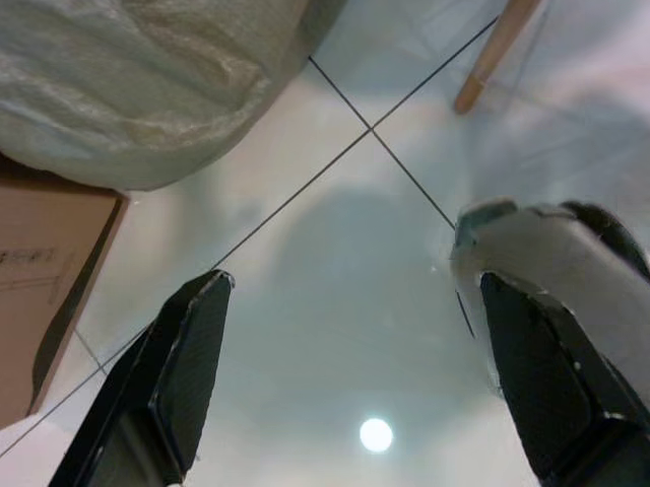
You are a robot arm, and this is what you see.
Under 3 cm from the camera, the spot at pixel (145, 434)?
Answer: No.
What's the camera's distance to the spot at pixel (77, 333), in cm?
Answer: The camera sees the spot at pixel (77, 333) at a depth of 73 cm.
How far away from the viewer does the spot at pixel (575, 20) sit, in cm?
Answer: The depth of the spot at pixel (575, 20) is 51 cm.
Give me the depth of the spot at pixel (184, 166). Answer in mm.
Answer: The spot at pixel (184, 166) is at a depth of 473 mm.
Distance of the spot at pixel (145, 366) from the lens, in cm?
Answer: The camera sees the spot at pixel (145, 366) at a depth of 7 cm.
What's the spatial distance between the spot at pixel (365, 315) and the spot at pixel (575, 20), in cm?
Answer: From the spot at pixel (365, 315) to the spot at pixel (575, 20) it is 46 cm.
